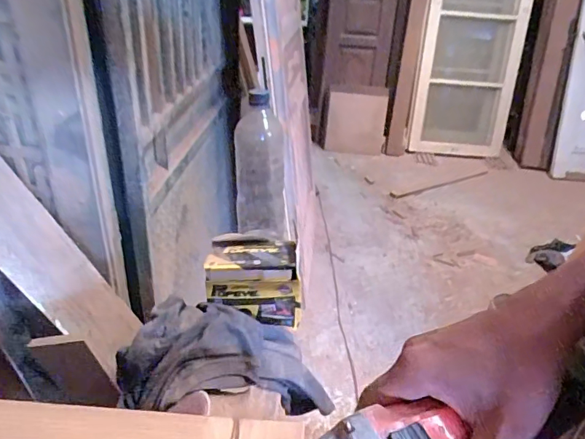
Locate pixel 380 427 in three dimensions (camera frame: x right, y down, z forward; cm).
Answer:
(5.1, 11.9, 26.1)

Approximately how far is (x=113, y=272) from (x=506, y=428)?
0.96 m

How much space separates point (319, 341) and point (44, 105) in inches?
57.03

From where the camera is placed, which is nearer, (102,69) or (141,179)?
(102,69)

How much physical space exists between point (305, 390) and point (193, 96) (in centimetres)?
107.4

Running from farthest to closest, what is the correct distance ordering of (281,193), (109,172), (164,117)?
(164,117) > (109,172) > (281,193)

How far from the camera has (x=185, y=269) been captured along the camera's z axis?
1567 millimetres

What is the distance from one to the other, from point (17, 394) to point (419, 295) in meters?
1.94

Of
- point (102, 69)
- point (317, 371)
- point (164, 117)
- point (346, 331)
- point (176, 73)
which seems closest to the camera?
point (102, 69)

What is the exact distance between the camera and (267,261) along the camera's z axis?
673 mm

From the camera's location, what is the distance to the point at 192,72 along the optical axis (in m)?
1.44

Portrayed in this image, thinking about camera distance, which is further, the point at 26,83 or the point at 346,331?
the point at 346,331

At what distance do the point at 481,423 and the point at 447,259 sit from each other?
102.65 inches

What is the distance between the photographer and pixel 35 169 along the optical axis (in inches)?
36.15

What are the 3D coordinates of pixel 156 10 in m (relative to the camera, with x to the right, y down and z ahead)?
(-0.338, -0.518, 1.127)

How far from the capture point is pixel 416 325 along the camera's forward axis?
6.958 ft

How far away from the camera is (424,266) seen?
261.7cm

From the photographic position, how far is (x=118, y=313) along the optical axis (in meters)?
0.88

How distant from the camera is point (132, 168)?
3.326ft

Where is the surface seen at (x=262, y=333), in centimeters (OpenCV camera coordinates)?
(-4.3, 16.6, 66.1)

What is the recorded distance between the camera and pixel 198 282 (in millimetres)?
1614

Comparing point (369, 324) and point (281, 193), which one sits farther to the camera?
point (369, 324)

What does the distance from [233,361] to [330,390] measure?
1155 millimetres
